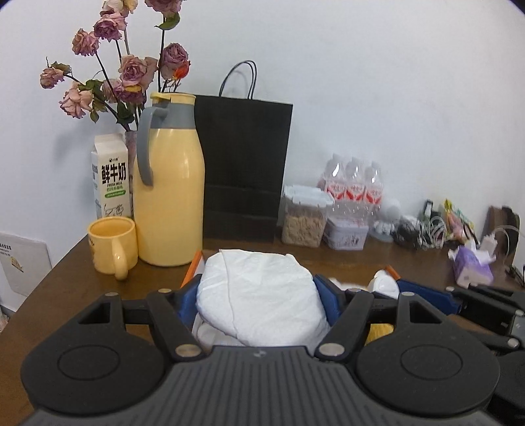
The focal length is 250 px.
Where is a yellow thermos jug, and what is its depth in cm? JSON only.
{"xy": [168, 172], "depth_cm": 38.4}
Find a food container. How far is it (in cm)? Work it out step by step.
Pixel: (307, 206)
Opposite edges: (284, 213), (326, 219)
Span in pixels = √((326 − 284)² + (219 − 213)²) = 42 px
Physical span ≈ 10.2 cm
Distance from the camera = focal length × physical span / span in pixels = 250 × 10.2 / 42 = 60.7 cm
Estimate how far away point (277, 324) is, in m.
0.11
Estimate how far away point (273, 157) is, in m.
0.53
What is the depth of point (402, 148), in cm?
66.6
